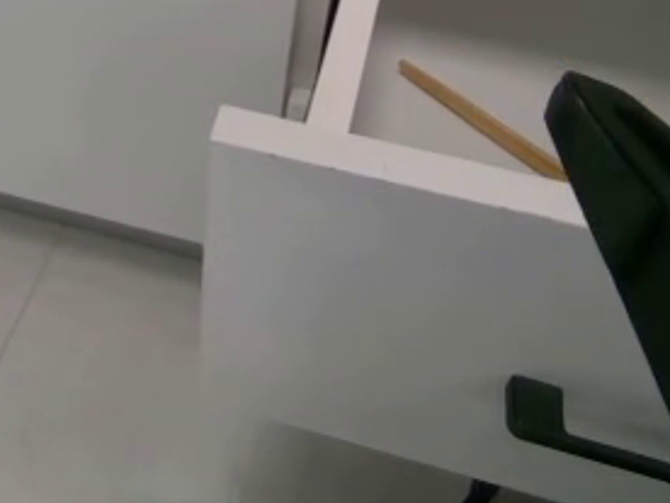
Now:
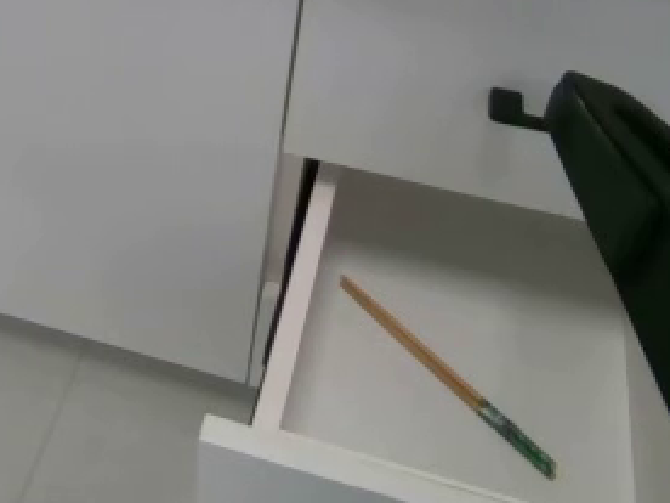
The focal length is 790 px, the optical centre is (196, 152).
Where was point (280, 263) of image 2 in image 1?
[315, 43]
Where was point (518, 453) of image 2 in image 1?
out of view
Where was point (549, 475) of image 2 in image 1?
out of view
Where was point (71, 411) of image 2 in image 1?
[40, 313]
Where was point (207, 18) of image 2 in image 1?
out of view
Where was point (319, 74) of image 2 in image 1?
out of view
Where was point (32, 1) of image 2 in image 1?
out of view
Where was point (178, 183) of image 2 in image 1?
out of view
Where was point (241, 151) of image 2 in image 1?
out of view
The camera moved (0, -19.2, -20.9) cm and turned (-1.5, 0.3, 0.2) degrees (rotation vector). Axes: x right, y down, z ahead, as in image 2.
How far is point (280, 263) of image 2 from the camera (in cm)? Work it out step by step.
Same point in image 1: (315, 43)
Lens distortion: small
Without the rotation = (315, 43) rotated by (1.5, -0.3, -0.2) degrees = (311, 22)
Parallax in y = 22 - 263 = -241 px
Pixels from centre = 22 - 152 = -130 px
Depth = (focal length * move down - pixels from centre * move ahead) / parallax = (790 * (-19.2) - (-130) * (-20.9)) / (-241) = (-15168 - 2717) / (-241) = -17885 / (-241) = 74.2 cm
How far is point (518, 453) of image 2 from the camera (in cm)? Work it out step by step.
Same point in image 1: out of view, so can't triangulate
Depth by eye ~ 65.1 cm
